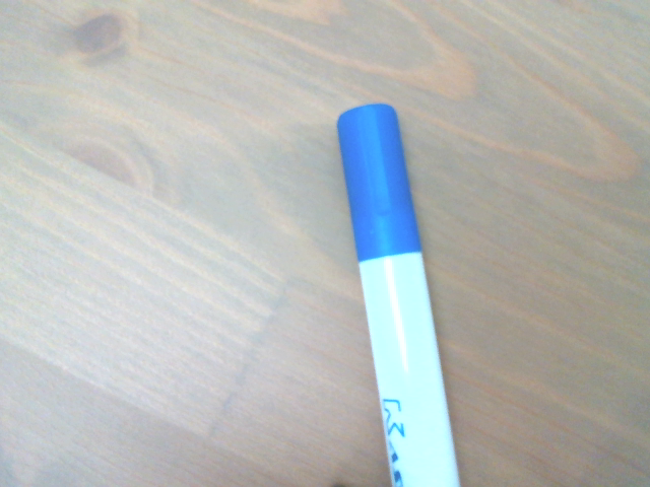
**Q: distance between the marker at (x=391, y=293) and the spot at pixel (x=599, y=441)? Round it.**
6 centimetres

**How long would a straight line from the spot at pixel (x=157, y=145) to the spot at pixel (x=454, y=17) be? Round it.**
8 centimetres

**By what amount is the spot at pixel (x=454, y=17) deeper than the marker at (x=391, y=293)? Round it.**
2 centimetres

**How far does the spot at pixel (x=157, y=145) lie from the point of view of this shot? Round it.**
15 centimetres

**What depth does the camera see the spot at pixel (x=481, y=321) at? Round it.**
15 centimetres

